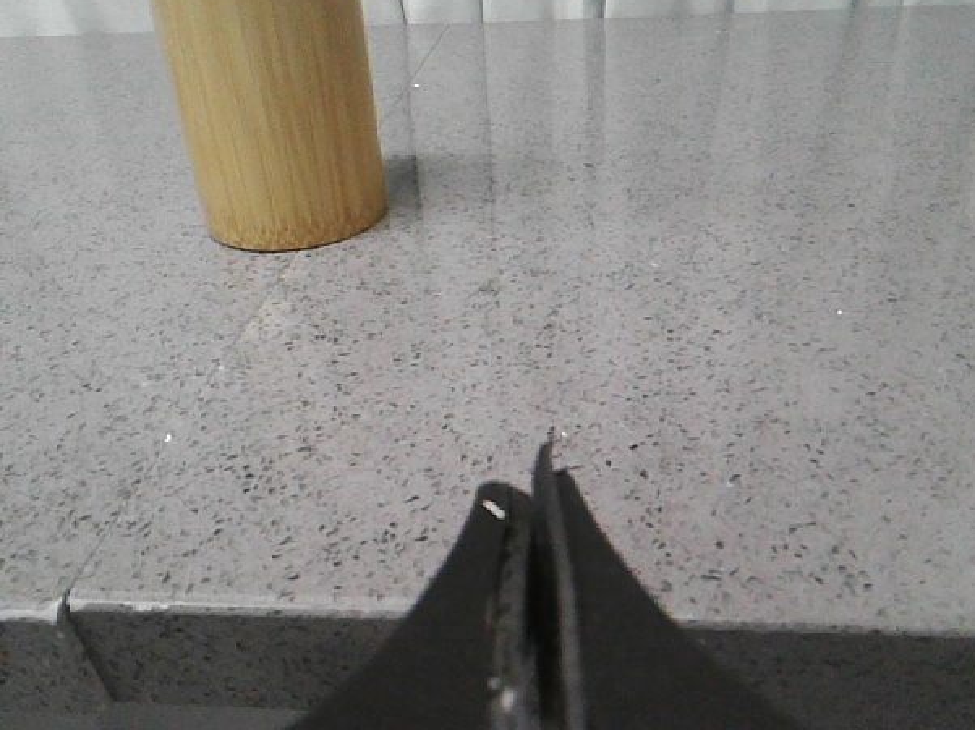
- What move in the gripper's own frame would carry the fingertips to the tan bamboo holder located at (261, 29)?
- 3.8 in left, 2.7 in up, 8.4 in forward
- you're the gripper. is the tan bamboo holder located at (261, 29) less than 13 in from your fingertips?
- Yep
